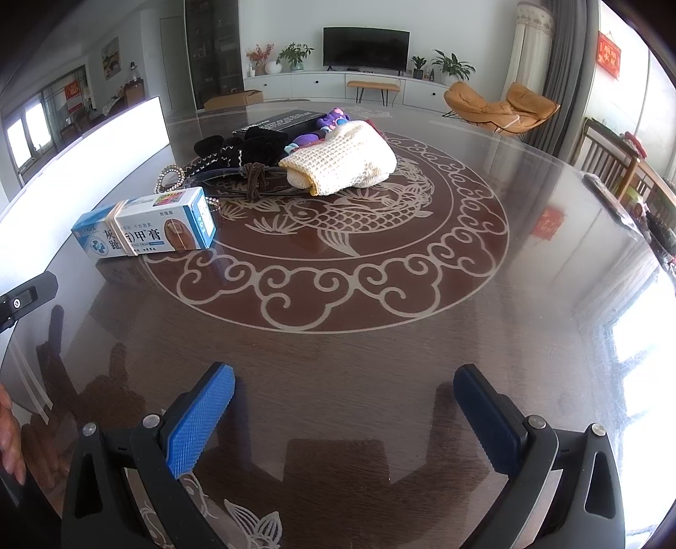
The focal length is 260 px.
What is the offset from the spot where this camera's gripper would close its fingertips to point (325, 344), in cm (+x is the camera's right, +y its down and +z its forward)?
(-1.0, -0.8, 0.6)

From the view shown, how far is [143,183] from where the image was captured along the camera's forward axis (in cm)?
25.8

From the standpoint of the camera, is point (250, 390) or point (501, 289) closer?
point (250, 390)

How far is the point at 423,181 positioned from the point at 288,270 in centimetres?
17.4

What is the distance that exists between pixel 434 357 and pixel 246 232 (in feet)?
0.522

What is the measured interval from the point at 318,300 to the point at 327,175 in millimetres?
85

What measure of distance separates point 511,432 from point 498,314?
104 mm

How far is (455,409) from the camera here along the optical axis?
0.113 m

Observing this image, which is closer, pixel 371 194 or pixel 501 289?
pixel 501 289

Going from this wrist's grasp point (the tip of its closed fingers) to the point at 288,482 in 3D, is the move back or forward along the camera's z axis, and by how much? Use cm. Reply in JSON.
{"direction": "back", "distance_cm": 3.8}

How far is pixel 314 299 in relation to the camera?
0.153m

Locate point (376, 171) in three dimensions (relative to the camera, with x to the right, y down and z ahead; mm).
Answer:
(27, -97, 195)

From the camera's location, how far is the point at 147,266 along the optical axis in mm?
168

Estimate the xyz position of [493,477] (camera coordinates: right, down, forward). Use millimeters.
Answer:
(75, 93, 88)

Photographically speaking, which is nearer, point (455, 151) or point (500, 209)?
point (500, 209)

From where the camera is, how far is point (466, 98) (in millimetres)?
1429

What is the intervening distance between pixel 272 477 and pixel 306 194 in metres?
0.213

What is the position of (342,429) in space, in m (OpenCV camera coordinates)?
(0.000, 0.064, 0.109)

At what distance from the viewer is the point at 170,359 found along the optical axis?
4.89 inches

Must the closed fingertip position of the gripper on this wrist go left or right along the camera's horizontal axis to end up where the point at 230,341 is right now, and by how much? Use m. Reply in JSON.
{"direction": "left", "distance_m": 0.063}

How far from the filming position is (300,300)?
15.2 centimetres

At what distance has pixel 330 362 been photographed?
129mm

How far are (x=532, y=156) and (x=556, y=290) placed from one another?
40.4cm

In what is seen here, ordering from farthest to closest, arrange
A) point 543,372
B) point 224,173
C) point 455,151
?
point 455,151, point 224,173, point 543,372

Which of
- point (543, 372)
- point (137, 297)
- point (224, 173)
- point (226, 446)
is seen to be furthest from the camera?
point (224, 173)

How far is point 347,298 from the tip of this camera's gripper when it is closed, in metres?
0.040

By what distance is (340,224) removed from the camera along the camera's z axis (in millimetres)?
195
